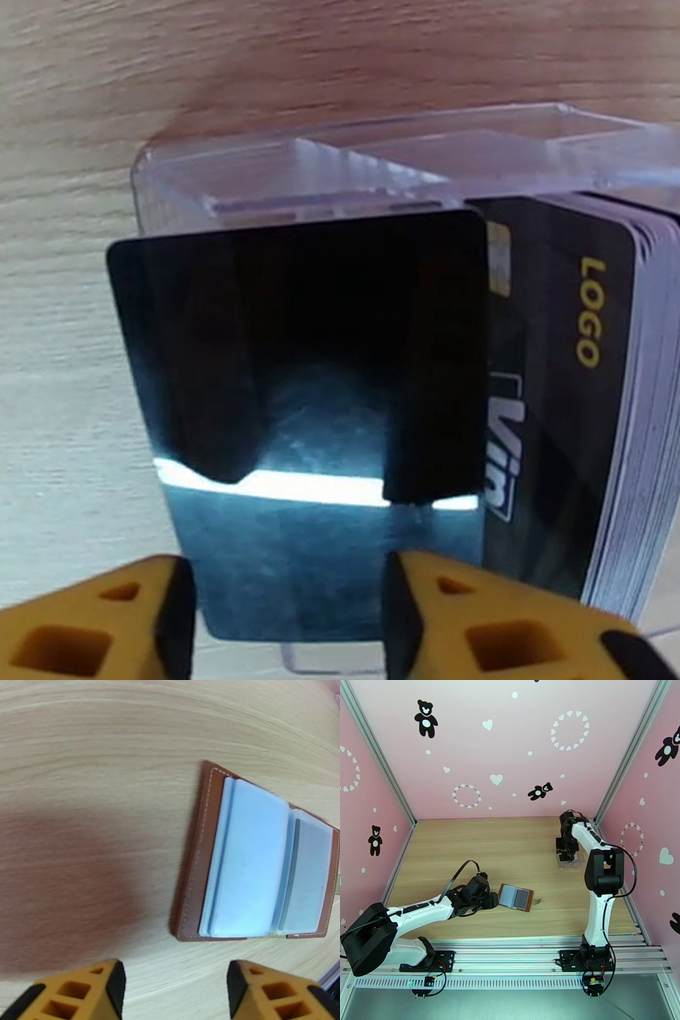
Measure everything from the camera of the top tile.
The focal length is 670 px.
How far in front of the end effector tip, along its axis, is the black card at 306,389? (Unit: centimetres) Along where the gripper points, the separation between its tips and the black card at 306,389 is 1.9 centimetres.
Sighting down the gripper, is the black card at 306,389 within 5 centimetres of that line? yes
